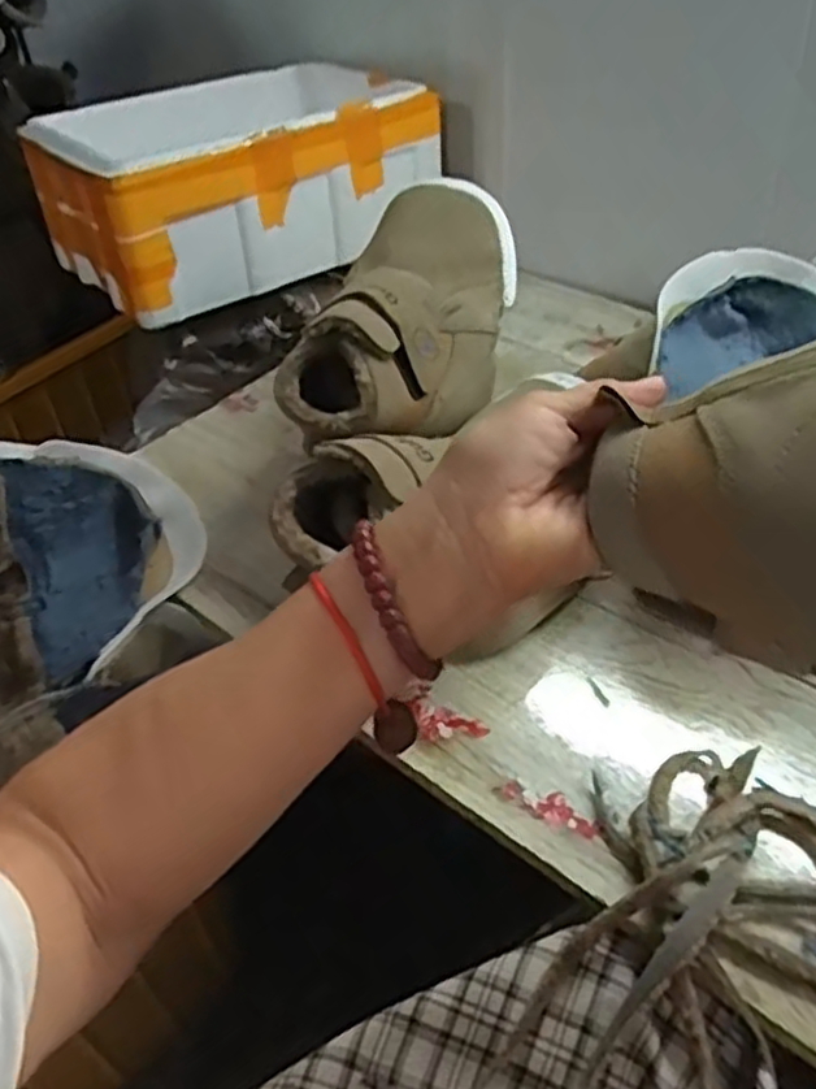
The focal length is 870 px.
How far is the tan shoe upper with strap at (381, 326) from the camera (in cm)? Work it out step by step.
Edges: (483, 189), (309, 443)
Actual size ≈ 24.3 cm
Apparent size = √((483 - 309)² + (443 - 189)²) = 308 px
Depth = focal length × actual size / apparent size = 870 × 24.3 / 308 = 68.6 cm
